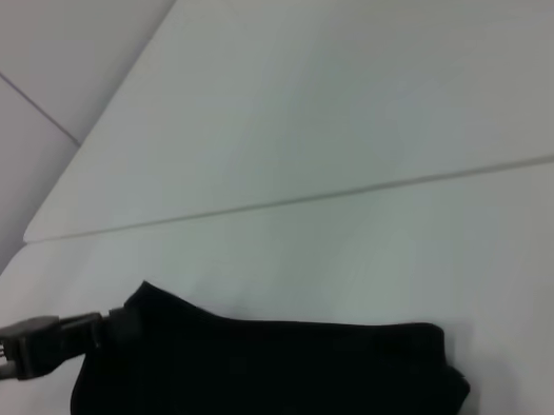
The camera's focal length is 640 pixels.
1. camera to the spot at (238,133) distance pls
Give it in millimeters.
Roughly 631 mm.
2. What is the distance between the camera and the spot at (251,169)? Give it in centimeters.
It's roughly 57.0 cm from the lens.
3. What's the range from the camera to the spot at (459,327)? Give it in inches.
Roughly 13.1 in.
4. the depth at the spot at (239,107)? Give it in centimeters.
Around 66.5 cm.
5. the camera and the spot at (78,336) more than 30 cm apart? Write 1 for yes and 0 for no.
1
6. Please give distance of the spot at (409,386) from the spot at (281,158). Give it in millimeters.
My estimate is 273 mm.
